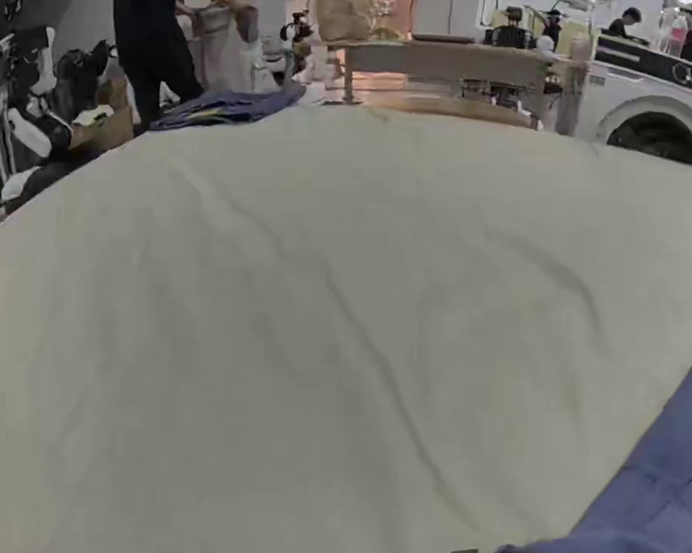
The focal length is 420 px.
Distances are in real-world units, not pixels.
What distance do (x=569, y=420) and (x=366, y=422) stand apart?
11.0cm

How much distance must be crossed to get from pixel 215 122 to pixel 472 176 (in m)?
0.60

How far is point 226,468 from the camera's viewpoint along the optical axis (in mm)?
190

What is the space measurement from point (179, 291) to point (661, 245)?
0.47 metres

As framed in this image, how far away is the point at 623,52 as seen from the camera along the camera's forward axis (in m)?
1.00

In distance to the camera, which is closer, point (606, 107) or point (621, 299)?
point (621, 299)

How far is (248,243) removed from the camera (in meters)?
0.38

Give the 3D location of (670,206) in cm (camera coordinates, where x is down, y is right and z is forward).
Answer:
(-12.8, 45.1, 47.6)

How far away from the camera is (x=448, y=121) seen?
0.85 metres

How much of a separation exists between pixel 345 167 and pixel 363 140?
0.15 m

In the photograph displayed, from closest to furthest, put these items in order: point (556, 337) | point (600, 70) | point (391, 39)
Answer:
1. point (556, 337)
2. point (600, 70)
3. point (391, 39)

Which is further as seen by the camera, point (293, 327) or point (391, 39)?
point (391, 39)

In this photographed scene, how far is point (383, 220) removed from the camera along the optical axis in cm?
40.4

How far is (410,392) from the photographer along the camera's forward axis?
0.724 feet

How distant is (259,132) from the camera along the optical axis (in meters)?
0.76

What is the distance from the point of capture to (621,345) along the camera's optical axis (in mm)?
237

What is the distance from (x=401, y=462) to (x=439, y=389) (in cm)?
5.2

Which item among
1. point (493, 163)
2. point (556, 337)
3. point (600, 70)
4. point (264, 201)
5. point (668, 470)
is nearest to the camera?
point (668, 470)

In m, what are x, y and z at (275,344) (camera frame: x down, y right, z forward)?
(0.041, -0.045, 0.263)

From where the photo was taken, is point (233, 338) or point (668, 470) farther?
point (233, 338)

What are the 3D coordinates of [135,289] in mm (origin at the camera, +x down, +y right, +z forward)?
(3, -180, 338)

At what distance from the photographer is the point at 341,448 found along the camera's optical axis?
194 millimetres

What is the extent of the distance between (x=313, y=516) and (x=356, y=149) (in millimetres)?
555
